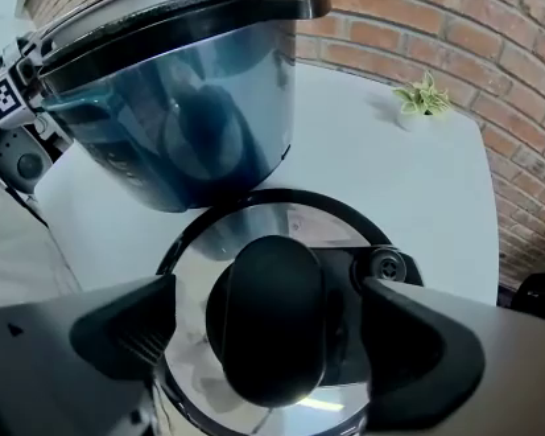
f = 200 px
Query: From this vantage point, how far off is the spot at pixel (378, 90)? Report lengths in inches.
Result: 12.5
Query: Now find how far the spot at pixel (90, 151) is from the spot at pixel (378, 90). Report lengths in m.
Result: 0.450
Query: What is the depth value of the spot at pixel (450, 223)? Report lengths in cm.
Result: 19.9
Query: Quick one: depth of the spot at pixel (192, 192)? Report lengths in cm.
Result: 16.7
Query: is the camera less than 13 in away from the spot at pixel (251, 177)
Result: yes
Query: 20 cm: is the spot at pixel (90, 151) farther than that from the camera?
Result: no
